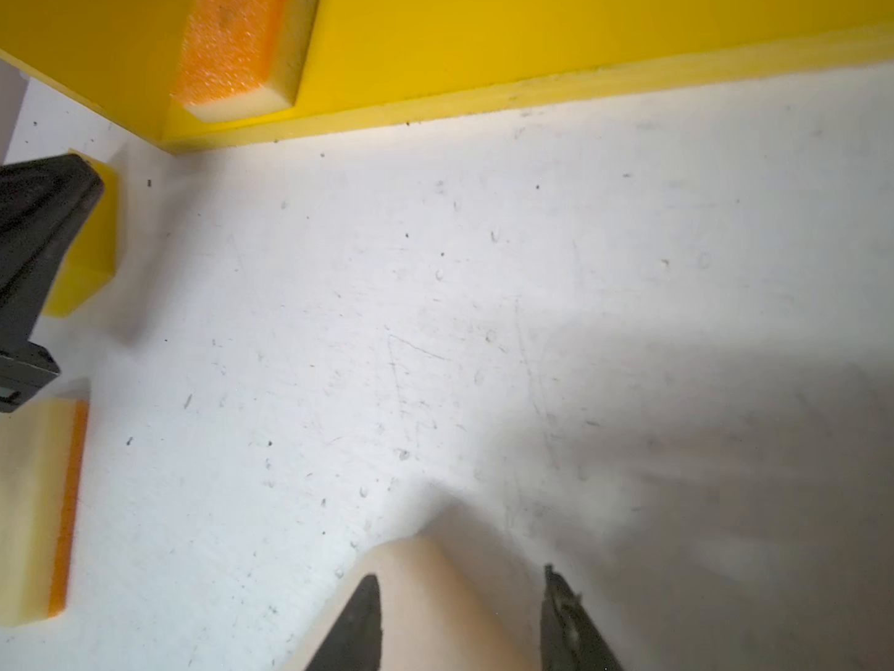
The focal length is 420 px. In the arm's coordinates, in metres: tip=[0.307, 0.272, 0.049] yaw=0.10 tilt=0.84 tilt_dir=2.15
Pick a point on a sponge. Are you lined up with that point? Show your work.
Sponge: at (28, 510)
Where the gripper would land, going straight down: (512, 564)
Error right in the picture ≈ -0.281 m
Error up in the picture ≈ 0.008 m
Picture right, in the arm's axes = (cos(yaw), sin(yaw)) = (cos(0.10), sin(0.10)) = (0.995, 0.100)
Picture up, in the arm's axes = (-sin(yaw), cos(yaw)) = (-0.100, 0.995)
Move = error right × picture right + error up × picture up = -0.281 × (0.995, 0.100) + 0.008 × (-0.100, 0.995) = (-0.280, -0.020) m
Target = tip + move = (0.307, 0.272) + (-0.280, -0.020) = (0.027, 0.252) m
Distance to move = √((-0.280)² + (-0.020)²) = 0.281 m
Lined up (within 0.02 m)? 0.281 ≥ 0.02, so no
